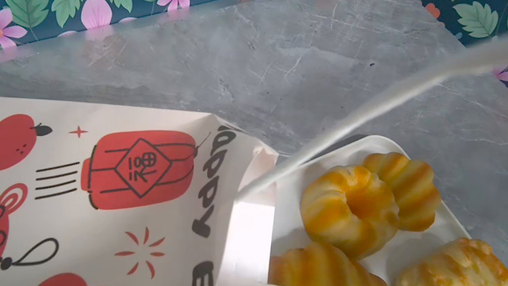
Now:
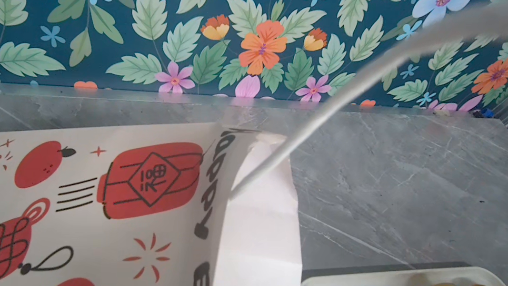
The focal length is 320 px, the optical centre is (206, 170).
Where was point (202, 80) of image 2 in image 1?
[32, 22]
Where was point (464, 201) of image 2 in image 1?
[355, 70]
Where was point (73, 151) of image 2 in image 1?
moved
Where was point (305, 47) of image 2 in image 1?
out of view
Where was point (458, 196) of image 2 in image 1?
[349, 66]
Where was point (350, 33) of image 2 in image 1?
out of view
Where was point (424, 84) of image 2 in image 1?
out of view
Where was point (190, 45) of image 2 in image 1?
out of view
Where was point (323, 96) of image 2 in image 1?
out of view
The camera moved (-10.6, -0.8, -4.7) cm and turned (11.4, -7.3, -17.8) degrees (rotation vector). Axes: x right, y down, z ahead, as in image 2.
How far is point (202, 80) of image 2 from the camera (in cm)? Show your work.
In image 1: (32, 22)
Lens distortion: small, but non-square pixels can throw off triangulation
Depth ~ 49.9 cm
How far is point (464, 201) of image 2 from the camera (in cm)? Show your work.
In image 1: (355, 70)
Lens distortion: small, but non-square pixels can throw off triangulation
Depth ~ 49.7 cm
